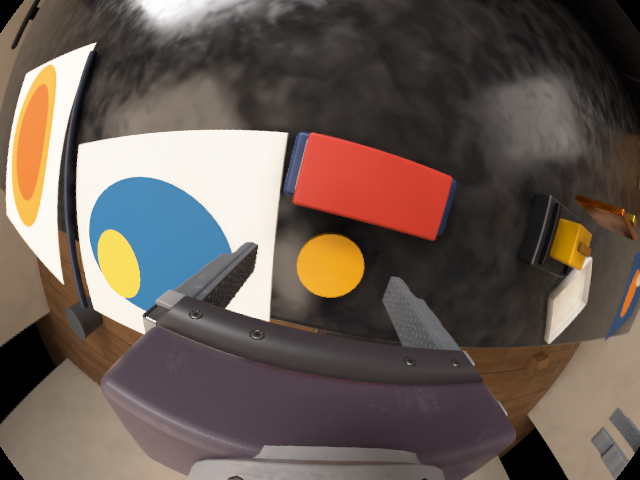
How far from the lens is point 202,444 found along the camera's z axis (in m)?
0.027

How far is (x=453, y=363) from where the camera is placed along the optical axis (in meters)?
0.065

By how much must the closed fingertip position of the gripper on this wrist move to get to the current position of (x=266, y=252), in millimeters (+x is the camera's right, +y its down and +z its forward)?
(-54, -16, 34)

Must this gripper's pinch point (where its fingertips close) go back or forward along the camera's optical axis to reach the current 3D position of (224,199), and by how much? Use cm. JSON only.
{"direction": "forward", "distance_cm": 2.2}

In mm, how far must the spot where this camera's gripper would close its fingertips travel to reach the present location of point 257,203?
89

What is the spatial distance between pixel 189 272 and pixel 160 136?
15.5 centimetres

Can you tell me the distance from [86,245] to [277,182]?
329mm

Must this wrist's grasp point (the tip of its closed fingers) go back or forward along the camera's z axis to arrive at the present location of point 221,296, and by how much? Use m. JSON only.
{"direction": "back", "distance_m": 0.071}

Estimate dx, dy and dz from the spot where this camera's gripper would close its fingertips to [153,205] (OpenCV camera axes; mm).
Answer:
(-188, -66, 23)

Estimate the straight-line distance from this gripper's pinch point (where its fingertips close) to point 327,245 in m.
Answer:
0.035

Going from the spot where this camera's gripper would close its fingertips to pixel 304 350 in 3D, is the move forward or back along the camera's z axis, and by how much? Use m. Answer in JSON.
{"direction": "back", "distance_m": 0.122}

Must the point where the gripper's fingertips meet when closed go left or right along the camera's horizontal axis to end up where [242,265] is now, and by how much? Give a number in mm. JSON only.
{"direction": "left", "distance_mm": 53}

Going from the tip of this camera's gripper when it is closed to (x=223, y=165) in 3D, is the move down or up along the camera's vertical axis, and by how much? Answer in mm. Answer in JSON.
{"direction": "up", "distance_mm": 99}

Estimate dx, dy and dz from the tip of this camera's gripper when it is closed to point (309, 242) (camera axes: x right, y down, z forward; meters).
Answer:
(-0.012, -0.025, 0.026)

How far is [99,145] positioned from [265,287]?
0.301 metres

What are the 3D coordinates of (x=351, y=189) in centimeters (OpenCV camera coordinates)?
(2.5, -4.0, 17.5)

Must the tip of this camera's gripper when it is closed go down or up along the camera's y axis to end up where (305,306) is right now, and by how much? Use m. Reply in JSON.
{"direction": "down", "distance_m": 0.042}

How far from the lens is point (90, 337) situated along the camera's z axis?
126.4cm

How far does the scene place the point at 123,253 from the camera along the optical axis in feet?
0.730

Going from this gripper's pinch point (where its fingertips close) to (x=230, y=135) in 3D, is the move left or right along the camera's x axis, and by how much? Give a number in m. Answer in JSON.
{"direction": "left", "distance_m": 0.087}
